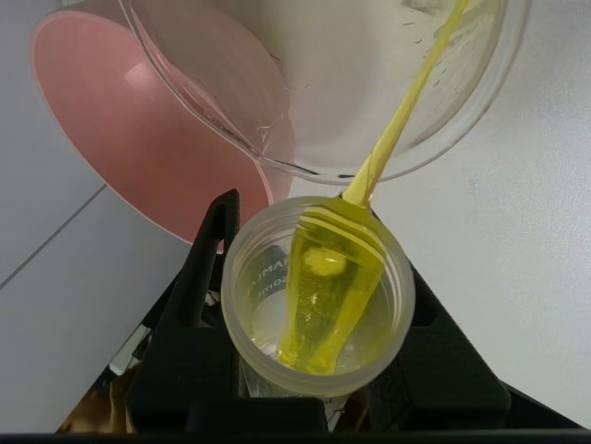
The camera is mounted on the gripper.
Quick one: pixel (567, 165) or pixel (178, 203), which is farther out from the camera?
Answer:
pixel (178, 203)
distance camera pixel (248, 171)
Round it.
Answer:
26 centimeters
need distance pixel (565, 181) to pixel (514, 169)
Round it.
Answer:
2 centimeters
Calculate the distance from pixel (407, 211) to pixel (567, 165). Round it.
Answer:
9 centimeters
what's the gap in depth from pixel (565, 181) to pixel (396, 198)
Round it.
Answer:
6 centimeters
Guess how far pixel (514, 169) is from the lens. Round it.
Answer:
20 centimeters
How far into the scene is pixel (407, 211), counting from the camera? Round it.
Answer:
25 centimeters
Not the pixel distance, the real one: how far is pixel (396, 198) from pixel (178, 203)? Round it.
Answer:
14 centimeters
